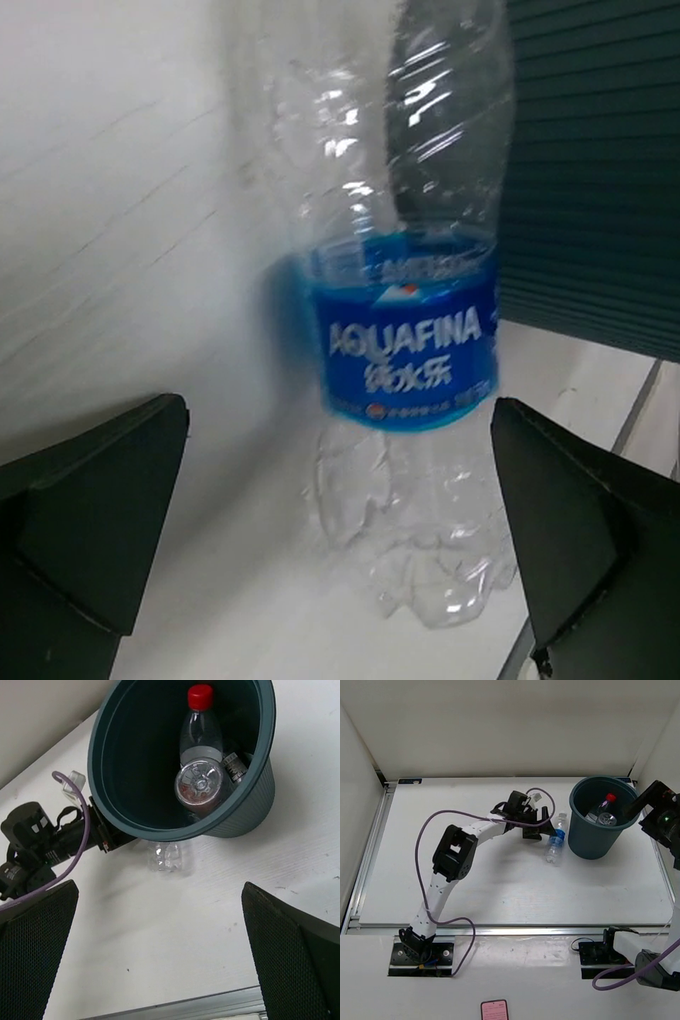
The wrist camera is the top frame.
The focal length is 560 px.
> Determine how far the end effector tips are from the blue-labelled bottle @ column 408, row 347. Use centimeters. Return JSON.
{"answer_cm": 2.7}
